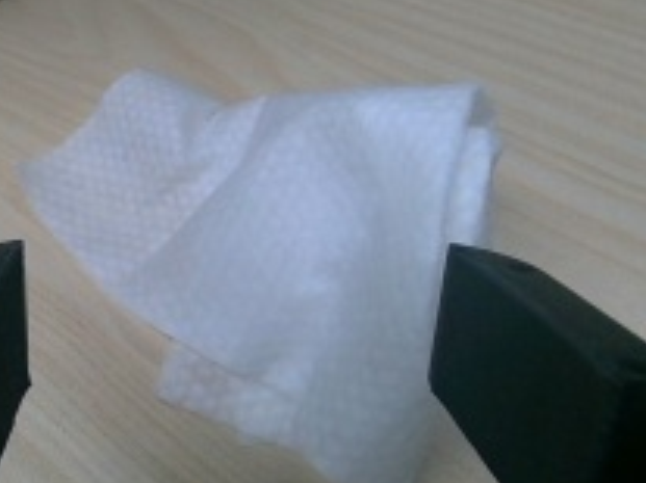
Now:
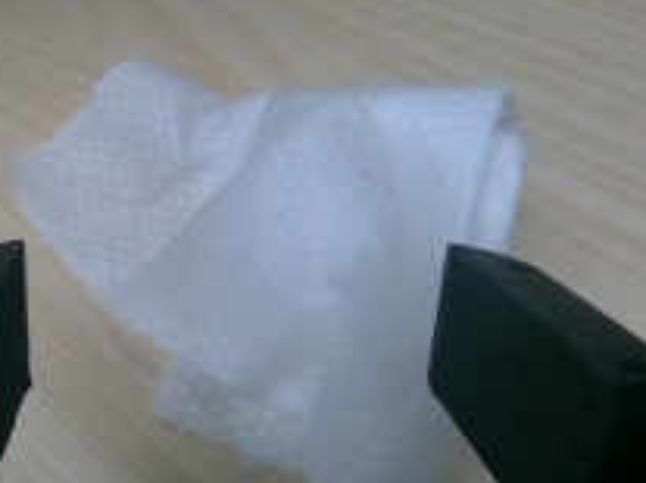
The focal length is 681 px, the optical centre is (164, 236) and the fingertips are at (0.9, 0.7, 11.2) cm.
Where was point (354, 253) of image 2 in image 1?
[341, 241]
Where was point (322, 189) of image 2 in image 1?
[311, 183]
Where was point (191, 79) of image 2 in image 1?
[192, 87]
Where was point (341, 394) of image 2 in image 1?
[330, 370]
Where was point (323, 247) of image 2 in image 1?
[312, 237]
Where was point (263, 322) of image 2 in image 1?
[259, 307]
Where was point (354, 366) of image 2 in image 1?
[342, 344]
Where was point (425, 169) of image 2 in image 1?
[403, 161]
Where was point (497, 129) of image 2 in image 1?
[469, 123]
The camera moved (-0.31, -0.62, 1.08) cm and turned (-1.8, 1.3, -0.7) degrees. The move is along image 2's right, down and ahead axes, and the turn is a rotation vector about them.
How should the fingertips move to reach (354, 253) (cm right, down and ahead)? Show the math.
In image 1: (341, 241)
Lens distortion: small
With the camera's turn undone = (341, 241) rotated by (1.8, -1.3, 0.7) degrees = (325, 222)
Parallax in y = 222 - 253 = -31 px
Pixels from centre = 222 - 236 = -14 px
Depth = (focal length · move down - pixels from centre · move ahead) / parallax = (681 · (-0.62) - (-14) · 1.08) / (-31) = (-422.22 - (-15.12)) / (-31) = -407.1 / (-31) = 13.1 cm
Right of the camera = (x - centre x) · depth / focal length = (354 - 164) · 13.1 / 681 = 3.7 cm
Down from the camera = (y - centre y) · depth / focal length = (253 - 236) · 13.1 / 681 = 0.3 cm
Offset = (right, down, depth) - fingertips = (3.7, 0.3, 13.1) - (0.9, 0.7, 11.2) = (2.8, -0.4, 1.9) cm
Between the fingers? no
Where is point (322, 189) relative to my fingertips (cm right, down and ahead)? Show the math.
In image 1: (311, 183)
Lens distortion: small
With the camera's turn undone = (311, 183) rotated by (1.8, -1.3, 0.7) degrees = (296, 163)
Parallax in x = 296 - 322 = -26 px
Pixels from centre = 296 - 164 = 132 px
Depth = (focal length · move right - pixels from centre · move ahead) / parallax = (681 · (-0.31) - 132 · 1.08) / (-26) = (-211.11 - 142.56) / (-26) = -353.67 / (-26) = 13.6 cm
Right of the camera = (x - centre x) · depth / focal length = (322 - 164) · 13.6 / 681 = 3.2 cm
Down from the camera = (y - centre y) · depth / focal length = (189 - 236) · 13.6 / 681 = -0.9 cm
Offset = (right, down, depth) - fingertips = (3.2, -0.9, 13.6) - (0.9, 0.7, 11.2) = (2.3, -1.6, 2.4) cm
Between the fingers? no
